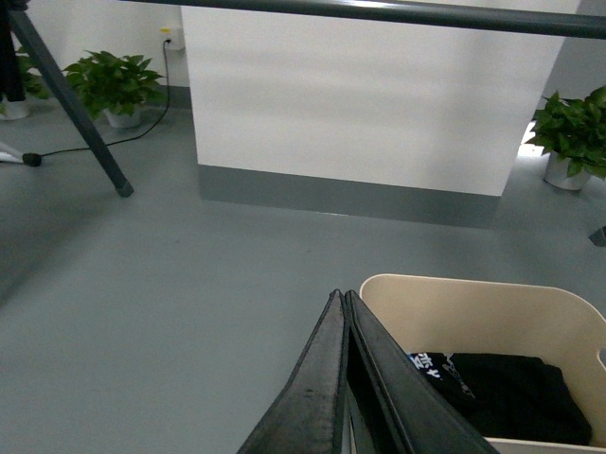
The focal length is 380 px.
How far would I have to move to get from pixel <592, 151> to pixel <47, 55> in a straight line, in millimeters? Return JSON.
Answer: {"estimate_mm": 1686}
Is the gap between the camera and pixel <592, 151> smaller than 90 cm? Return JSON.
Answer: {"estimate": false}
